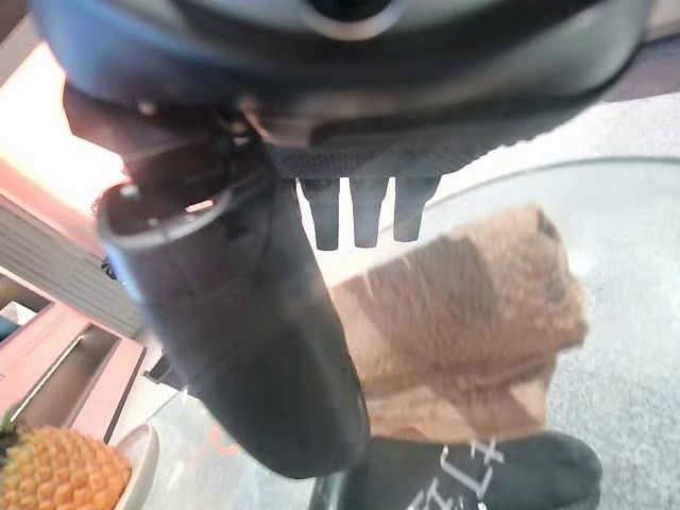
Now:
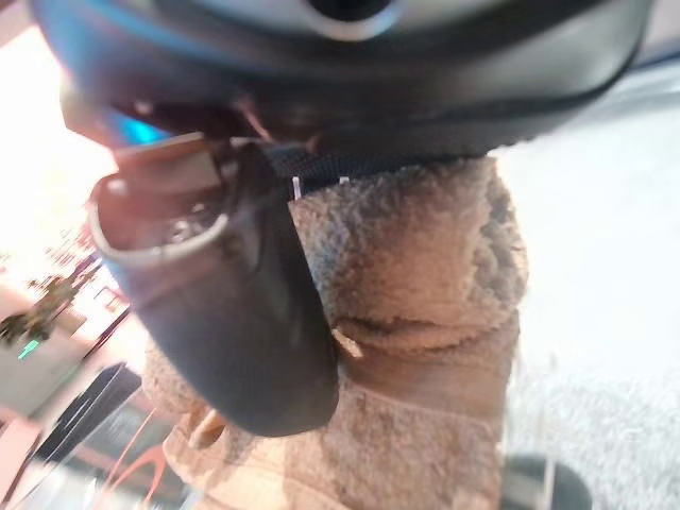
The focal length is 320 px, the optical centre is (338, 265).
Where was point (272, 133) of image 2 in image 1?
on the gripper
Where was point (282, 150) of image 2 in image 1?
on the gripper
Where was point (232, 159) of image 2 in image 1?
on the gripper
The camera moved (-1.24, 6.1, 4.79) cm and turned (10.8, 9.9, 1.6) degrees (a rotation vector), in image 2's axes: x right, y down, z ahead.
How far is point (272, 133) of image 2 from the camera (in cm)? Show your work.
Match in image 1: it moves with the camera, so can't triangulate
Depth by eye ≈ 6.0 cm
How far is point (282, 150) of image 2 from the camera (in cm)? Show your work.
Match in image 1: it moves with the camera, so can't triangulate
Depth by eye ≈ 6.5 cm
